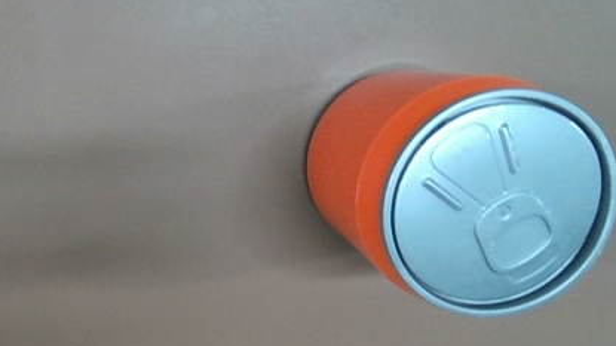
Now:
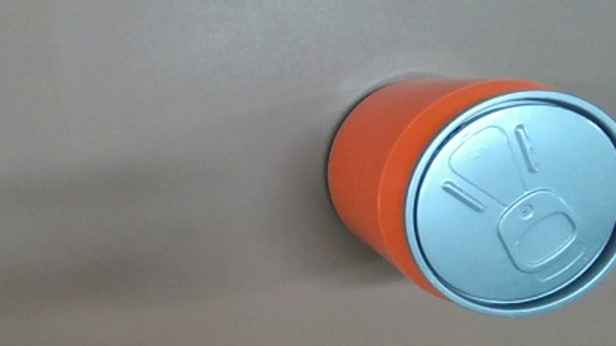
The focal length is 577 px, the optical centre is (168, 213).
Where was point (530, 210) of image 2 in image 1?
[508, 211]
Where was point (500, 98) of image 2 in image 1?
[486, 95]
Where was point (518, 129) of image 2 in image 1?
[502, 128]
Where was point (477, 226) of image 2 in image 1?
[454, 225]
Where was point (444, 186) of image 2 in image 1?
[424, 182]
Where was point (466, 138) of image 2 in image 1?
[449, 135]
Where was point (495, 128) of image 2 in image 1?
[478, 125]
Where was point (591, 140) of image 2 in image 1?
[572, 142]
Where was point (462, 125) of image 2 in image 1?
[446, 121]
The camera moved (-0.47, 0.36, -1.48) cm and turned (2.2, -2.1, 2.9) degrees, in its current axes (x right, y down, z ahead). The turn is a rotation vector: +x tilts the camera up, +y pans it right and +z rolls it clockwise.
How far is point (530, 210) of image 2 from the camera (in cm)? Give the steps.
In image 1: (508, 211)
Lens distortion: small
Without the rotation = (508, 211) rotated by (-2.2, 2.1, -2.9) degrees = (537, 215)
Disparity in x = 537 - 530 = 7 px, too small to triangulate
Depth by eye ≈ 40.2 cm
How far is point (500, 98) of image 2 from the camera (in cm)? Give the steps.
In image 1: (486, 95)
Lens distortion: small
Without the rotation = (486, 95) rotated by (-2.2, 2.1, -2.9) degrees = (506, 99)
Disparity in x = 506 - 500 = 6 px, too small to triangulate
Depth by eye ≈ 38.7 cm
